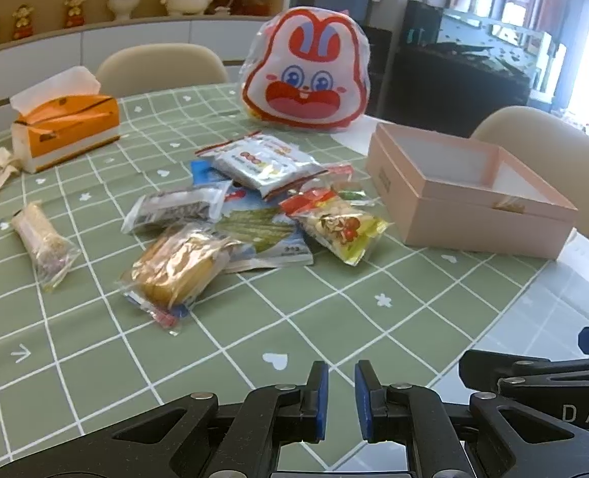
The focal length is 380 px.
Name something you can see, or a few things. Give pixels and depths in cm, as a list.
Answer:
- orange tissue box (68, 129): 44.4 cm
- yellow cartoon packet (343, 226): 30.5 cm
- yellow cake packet (175, 269): 25.3 cm
- lone roll (43, 244): 26.8 cm
- rabbit-face bag (308, 79): 57.5 cm

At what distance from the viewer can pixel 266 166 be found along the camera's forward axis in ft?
1.12

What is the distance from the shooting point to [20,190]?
385mm

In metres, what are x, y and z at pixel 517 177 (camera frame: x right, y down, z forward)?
(0.297, -0.090, 0.449)

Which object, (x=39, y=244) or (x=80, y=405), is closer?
(x=80, y=405)

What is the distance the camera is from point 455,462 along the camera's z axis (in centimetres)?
5.8

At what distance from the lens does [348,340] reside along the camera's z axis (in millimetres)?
243

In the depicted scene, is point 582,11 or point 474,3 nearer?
point 474,3

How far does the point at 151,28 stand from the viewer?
1.18m

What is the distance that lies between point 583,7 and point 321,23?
14.655 ft

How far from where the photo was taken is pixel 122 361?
0.685 ft

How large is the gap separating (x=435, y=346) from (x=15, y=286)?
332 mm

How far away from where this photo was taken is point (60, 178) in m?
0.41

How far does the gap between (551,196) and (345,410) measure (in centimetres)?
36.3

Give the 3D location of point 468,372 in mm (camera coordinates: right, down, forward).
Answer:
(78, 60, 153)

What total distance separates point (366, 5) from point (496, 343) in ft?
8.86

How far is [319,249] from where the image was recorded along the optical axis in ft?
1.07
